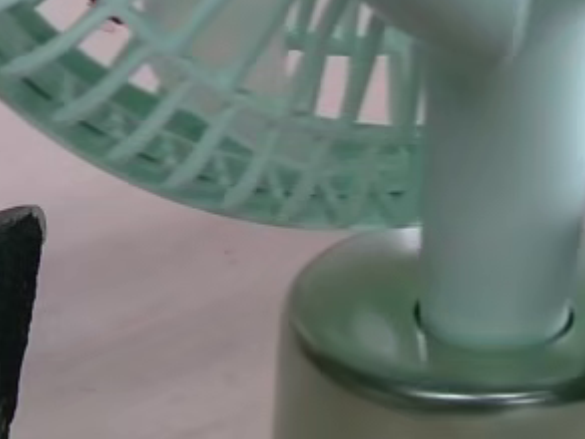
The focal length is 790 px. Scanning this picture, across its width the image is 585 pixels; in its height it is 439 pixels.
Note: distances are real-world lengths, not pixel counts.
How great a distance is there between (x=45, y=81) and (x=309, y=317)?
4.9 centimetres

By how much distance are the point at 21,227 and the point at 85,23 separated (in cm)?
2.5

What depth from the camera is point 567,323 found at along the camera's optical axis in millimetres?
105

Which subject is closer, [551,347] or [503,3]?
[503,3]

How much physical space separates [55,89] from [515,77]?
54 mm

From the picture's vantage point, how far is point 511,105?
0.083 meters

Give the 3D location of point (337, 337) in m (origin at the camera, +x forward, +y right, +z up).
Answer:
(0.109, 0.006, -0.016)

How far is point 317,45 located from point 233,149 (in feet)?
0.063

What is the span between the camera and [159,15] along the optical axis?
91 mm

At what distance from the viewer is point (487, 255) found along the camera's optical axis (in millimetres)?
96

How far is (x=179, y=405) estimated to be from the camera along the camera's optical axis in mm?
245

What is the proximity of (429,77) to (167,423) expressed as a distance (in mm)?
179

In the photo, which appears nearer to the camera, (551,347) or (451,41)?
(451,41)

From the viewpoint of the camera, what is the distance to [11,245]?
87 mm

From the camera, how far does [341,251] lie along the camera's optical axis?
0.415ft

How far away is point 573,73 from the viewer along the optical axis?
8.1cm

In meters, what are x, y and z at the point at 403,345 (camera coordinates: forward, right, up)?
(0.106, 0.014, -0.016)

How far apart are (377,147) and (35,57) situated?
0.045 metres

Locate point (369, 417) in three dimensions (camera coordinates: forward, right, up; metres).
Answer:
(0.104, 0.010, -0.025)

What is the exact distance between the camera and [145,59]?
0.092 m
